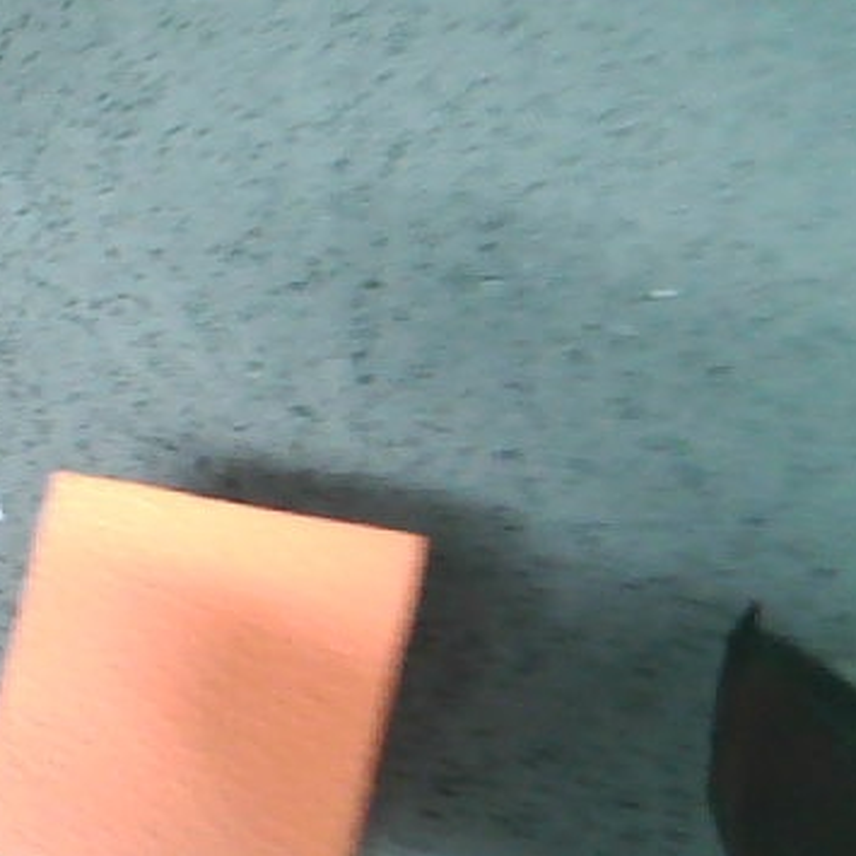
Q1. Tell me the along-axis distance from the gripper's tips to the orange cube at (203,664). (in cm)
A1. 5.6 centimetres in the pointing direction.

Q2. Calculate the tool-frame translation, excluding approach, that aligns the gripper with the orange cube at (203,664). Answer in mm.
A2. Move the gripper 16 millimetres left and 28 millimetres down.

